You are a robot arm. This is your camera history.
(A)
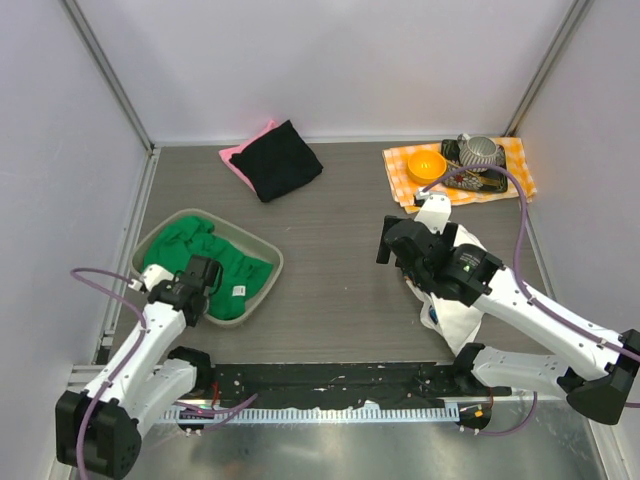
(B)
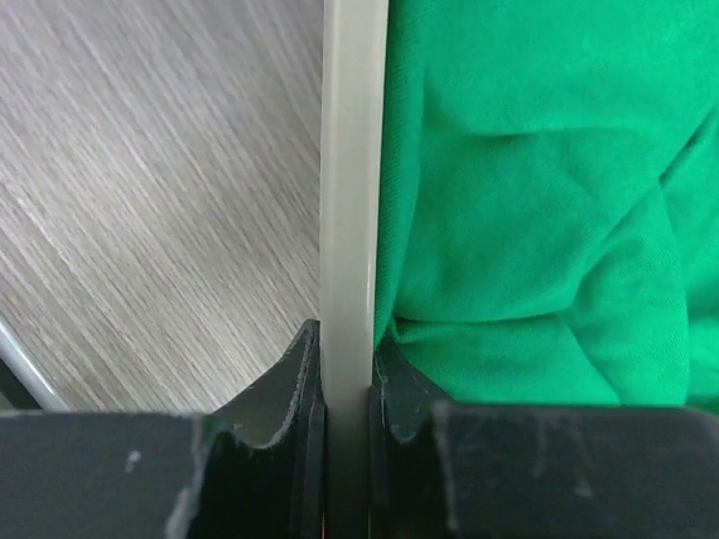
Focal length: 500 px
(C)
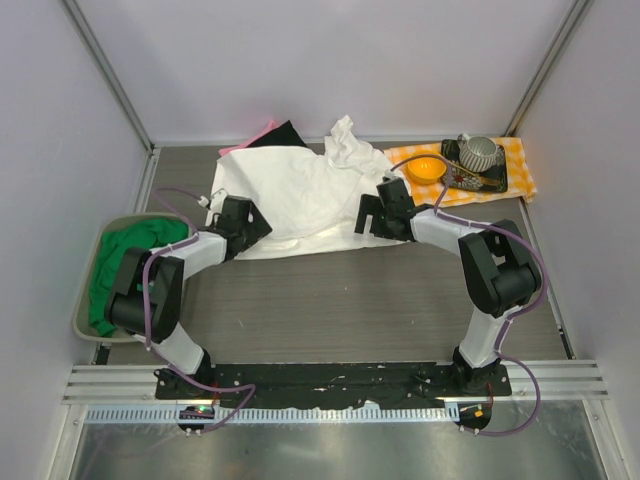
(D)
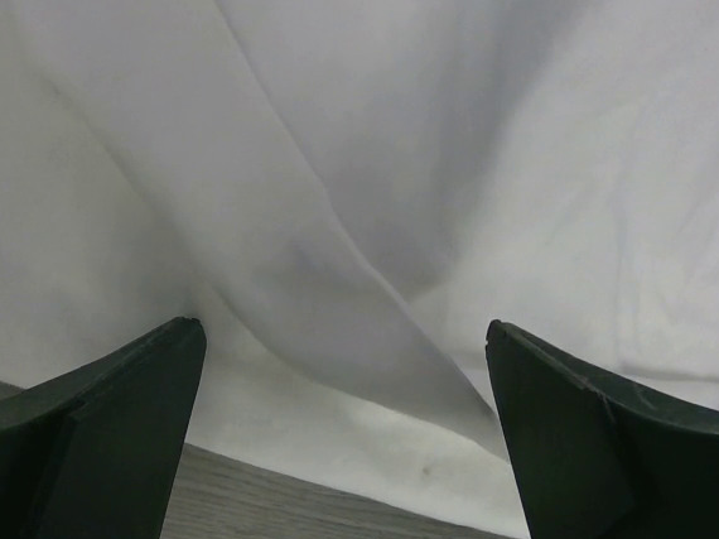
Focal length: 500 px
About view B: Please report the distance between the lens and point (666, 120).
Somewhere near 170 mm.
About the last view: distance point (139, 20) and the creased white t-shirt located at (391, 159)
roughly 83 mm
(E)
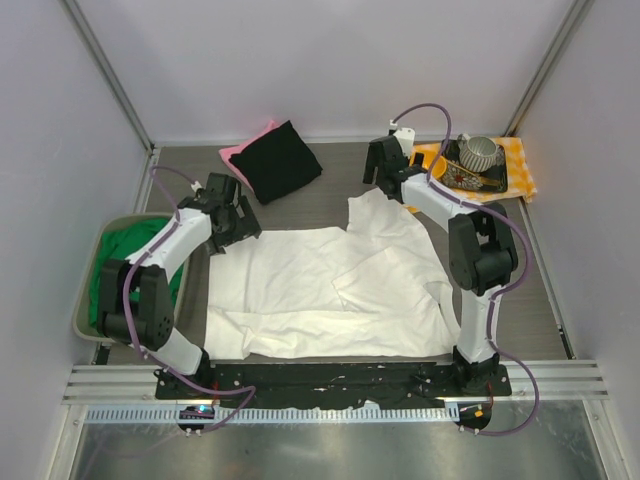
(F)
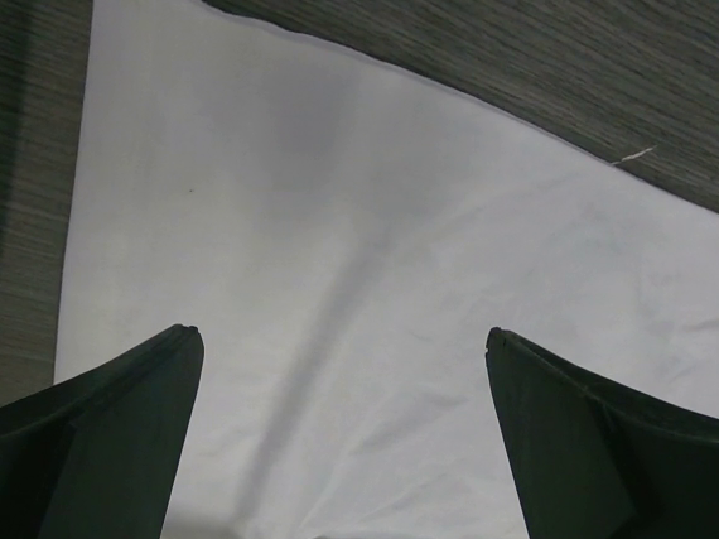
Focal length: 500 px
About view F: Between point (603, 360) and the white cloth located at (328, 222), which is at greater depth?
point (603, 360)
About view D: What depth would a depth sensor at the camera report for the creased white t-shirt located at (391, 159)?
Maybe 165 mm.
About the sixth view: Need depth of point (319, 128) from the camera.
Roughly 190 mm from the viewpoint.
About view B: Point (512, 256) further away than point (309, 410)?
yes
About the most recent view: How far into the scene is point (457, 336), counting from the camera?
Somewhere near 242 mm.
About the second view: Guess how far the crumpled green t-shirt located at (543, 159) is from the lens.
Somewhere near 172 mm.
